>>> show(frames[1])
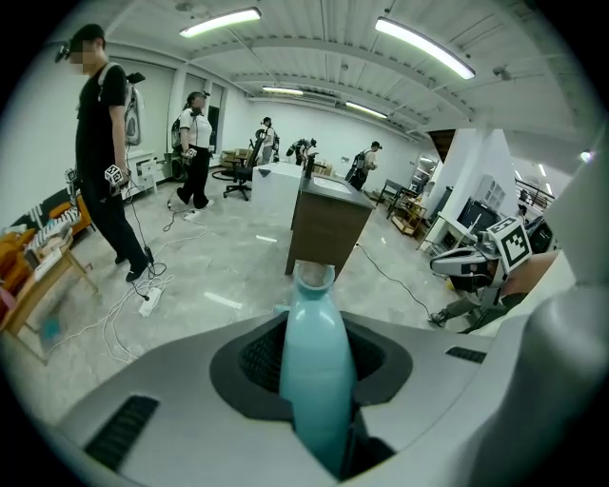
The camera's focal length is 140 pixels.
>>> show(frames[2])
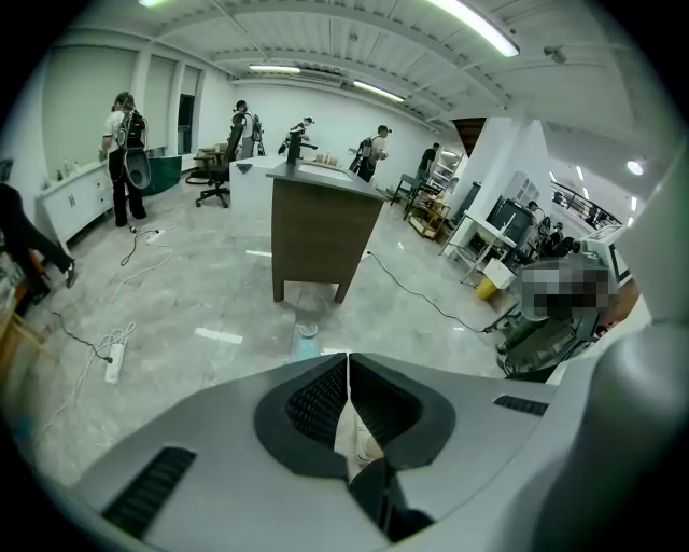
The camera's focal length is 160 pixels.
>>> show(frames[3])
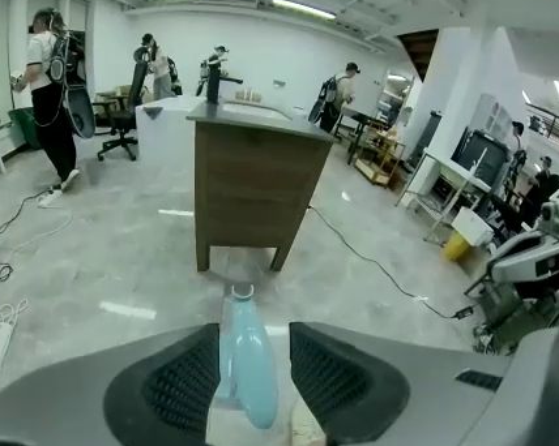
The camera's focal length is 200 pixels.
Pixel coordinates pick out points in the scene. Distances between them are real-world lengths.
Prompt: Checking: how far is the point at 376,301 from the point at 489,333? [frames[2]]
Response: roughly 1.31 meters

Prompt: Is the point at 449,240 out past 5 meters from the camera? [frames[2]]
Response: no

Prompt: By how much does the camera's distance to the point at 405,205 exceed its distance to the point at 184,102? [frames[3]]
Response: by 0.65 meters

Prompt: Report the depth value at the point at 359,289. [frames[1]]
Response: About 1.25 meters from the camera.

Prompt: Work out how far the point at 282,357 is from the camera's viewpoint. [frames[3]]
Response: 0.73 meters from the camera.

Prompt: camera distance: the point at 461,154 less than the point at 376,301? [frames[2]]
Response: no

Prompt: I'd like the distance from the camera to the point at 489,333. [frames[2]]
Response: 1.31 meters or so.

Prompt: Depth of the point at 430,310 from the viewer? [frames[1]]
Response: Its depth is about 1.17 meters.

